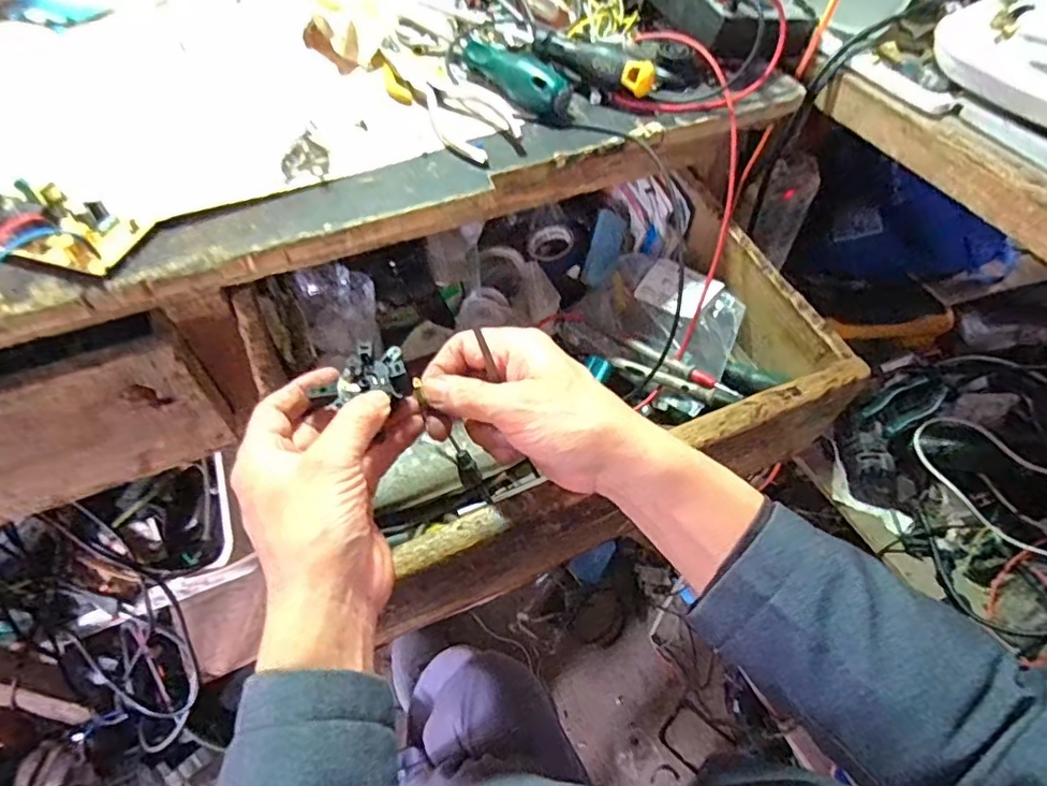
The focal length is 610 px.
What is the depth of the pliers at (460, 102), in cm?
44.6
